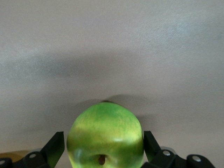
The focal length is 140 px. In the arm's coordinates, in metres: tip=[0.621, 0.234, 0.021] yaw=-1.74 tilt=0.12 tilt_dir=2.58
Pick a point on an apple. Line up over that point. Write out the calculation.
Apple: at (105, 136)
Where the gripper would land: (103, 133)
Offset right in the image ~ 0.005 m
Offset up in the image ~ 0.023 m, after correcting for the viewing angle (in raw pixels, the point is below the landing spot)
Image right, in the arm's axes = (cos(yaw), sin(yaw)) = (cos(-1.74), sin(-1.74)) = (-0.168, -0.986)
Image up, in the arm's axes = (-sin(yaw), cos(yaw)) = (0.986, -0.168)
Move = offset right * image right + offset up * image up = 0.005 * (-0.168, -0.986) + 0.023 * (0.986, -0.168) = (0.022, -0.009) m
Target = tip + move = (0.621, 0.234) + (0.022, -0.009) = (0.643, 0.225) m
Length of the move = sqrt(0.022**2 + (-0.009)**2) = 0.024 m
Lined up before moving (within 0.02 m)? 0.024 >= 0.02, so no
